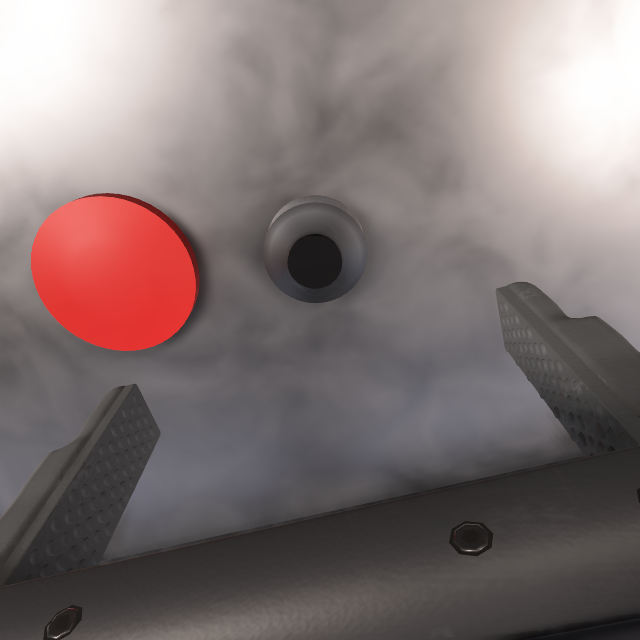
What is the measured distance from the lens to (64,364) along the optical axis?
0.302 m

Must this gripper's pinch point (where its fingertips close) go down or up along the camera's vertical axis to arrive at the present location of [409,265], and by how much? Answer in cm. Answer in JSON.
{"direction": "up", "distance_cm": 4.3}

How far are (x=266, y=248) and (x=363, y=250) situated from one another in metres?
0.048

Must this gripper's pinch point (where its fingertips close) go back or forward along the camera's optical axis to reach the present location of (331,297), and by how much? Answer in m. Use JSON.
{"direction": "forward", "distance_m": 0.106}

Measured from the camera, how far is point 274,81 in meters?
0.240

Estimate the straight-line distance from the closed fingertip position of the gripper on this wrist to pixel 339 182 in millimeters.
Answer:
133

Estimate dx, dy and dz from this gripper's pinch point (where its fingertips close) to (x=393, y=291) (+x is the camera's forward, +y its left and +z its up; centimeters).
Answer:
(12.7, -4.1, 3.0)

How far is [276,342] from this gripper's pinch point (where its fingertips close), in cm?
14.2

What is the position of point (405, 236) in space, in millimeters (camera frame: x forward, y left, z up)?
(270, -45, 44)

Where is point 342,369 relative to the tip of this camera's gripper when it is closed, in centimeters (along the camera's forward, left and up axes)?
(14.7, -1.4, -1.6)

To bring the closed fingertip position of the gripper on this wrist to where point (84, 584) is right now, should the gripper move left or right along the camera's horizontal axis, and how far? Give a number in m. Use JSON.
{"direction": "left", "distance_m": 0.030}

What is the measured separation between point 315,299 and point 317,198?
51 millimetres

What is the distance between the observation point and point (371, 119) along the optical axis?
0.246 meters

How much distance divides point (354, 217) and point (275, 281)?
0.051 metres

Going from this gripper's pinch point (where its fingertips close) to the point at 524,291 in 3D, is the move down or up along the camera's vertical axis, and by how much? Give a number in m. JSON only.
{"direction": "up", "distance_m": 0.021}

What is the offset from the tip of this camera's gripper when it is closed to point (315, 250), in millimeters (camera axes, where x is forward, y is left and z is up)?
(85, 1, 46)

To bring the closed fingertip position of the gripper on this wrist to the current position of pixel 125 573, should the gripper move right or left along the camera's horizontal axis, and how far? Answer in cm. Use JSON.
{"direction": "left", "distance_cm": 2.5}

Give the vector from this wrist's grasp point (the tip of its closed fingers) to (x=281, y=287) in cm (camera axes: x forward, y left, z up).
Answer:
(10.5, 1.9, 3.0)

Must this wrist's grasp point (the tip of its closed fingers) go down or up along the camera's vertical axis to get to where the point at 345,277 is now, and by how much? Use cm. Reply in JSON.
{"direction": "up", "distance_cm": 3.5}

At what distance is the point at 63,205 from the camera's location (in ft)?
0.835
